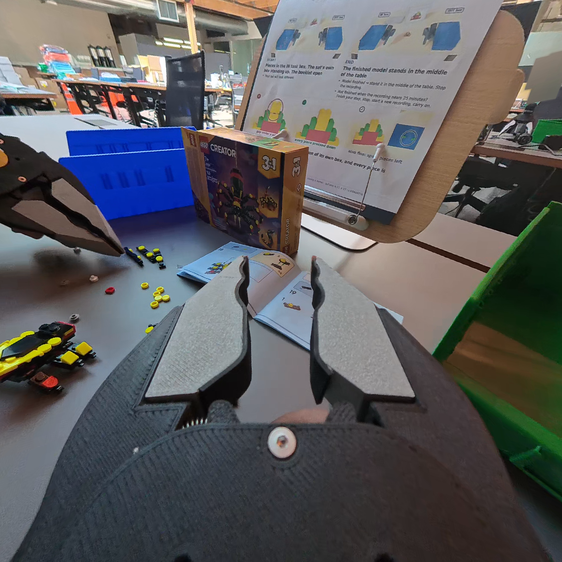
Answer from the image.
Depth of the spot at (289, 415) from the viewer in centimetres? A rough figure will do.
18 cm
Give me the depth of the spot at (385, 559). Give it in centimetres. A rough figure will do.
4 cm
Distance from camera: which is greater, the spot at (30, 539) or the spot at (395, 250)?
The spot at (395, 250)
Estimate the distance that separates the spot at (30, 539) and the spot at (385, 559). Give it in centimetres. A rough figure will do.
6 cm
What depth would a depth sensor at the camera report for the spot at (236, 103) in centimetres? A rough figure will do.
485 cm
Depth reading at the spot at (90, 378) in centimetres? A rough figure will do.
20 cm
